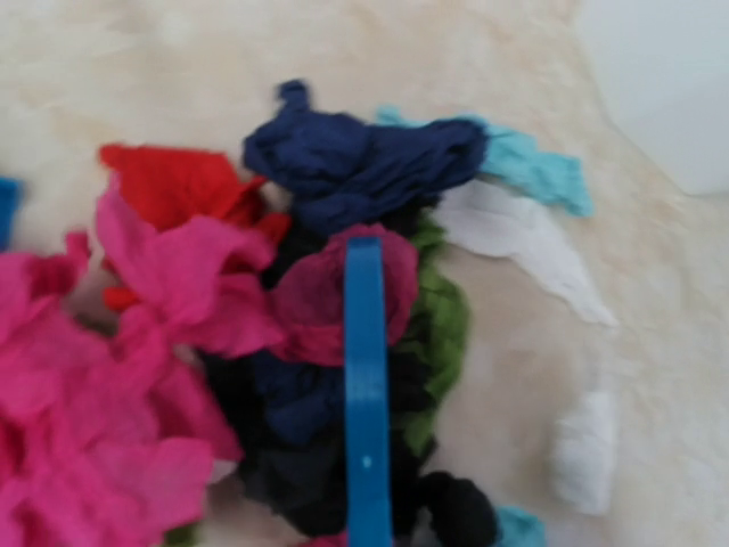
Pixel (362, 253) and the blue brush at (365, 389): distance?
about 2.9 cm
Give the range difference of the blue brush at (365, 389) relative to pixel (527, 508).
about -10.2 cm
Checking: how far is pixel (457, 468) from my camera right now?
about 20.3 cm
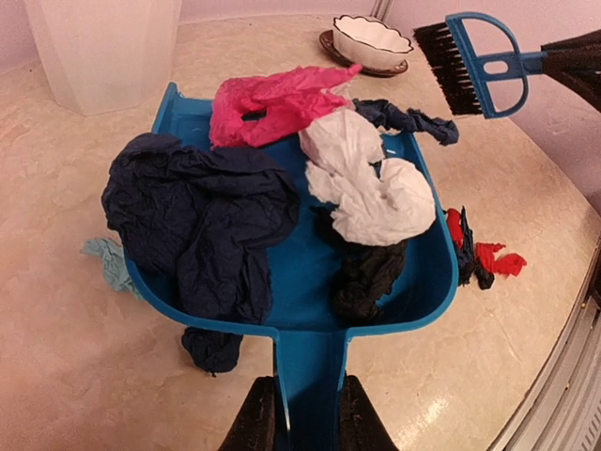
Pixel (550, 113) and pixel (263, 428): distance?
about 75.0 cm
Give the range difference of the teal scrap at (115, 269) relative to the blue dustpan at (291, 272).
about 10.0 cm
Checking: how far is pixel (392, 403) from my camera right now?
about 21.1 cm
